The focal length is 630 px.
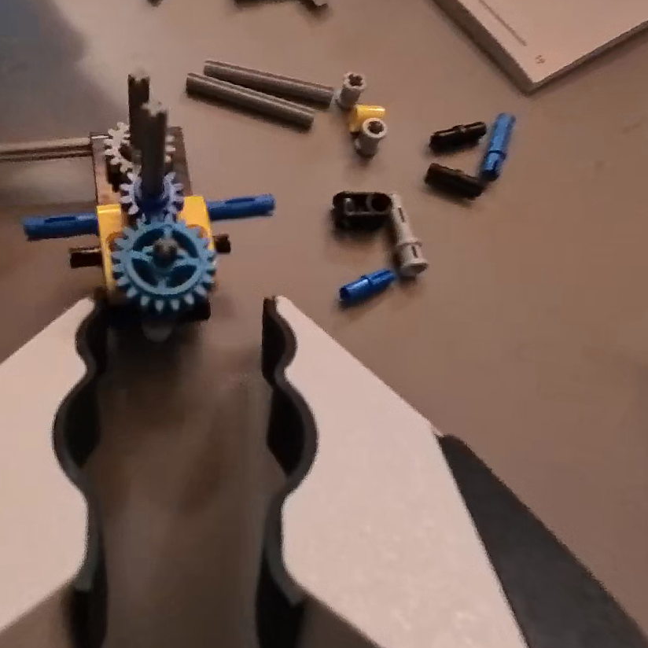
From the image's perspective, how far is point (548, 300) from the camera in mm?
193

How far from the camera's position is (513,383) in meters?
0.180

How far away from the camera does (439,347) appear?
7.03 inches

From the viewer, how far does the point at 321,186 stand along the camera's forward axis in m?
0.189

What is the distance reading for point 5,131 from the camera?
168 millimetres
